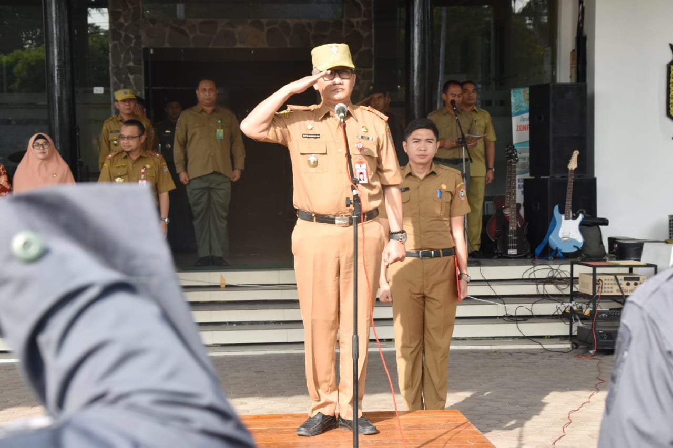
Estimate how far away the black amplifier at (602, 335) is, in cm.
658.6
